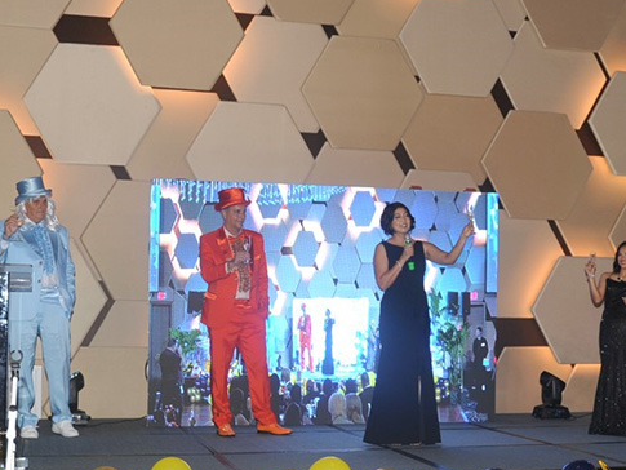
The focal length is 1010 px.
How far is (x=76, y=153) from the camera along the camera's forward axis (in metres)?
6.44

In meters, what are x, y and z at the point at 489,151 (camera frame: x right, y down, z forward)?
(1.24, -0.58, 7.07)

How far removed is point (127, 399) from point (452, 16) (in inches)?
133

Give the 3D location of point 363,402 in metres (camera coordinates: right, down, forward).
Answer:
(0.31, 1.03, 6.22)

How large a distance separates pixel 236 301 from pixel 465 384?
62.8 inches

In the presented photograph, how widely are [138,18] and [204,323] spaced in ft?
6.76

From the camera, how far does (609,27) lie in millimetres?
7384

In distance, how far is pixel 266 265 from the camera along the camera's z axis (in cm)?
587

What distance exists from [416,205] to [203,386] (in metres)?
1.73

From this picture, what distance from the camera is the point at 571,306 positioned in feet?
23.6

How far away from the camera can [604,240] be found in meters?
7.32

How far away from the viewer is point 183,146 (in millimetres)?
6583

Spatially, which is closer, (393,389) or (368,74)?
(393,389)

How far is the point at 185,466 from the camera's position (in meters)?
3.54

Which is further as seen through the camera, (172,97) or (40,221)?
(172,97)

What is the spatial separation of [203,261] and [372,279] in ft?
3.79

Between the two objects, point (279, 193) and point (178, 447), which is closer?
point (178, 447)

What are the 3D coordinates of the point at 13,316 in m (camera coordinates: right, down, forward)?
(-1.15, 0.32, 3.94)

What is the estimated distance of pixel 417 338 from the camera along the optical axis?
17.6 ft

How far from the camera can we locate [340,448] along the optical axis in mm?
5153

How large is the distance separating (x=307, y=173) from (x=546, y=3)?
2152mm
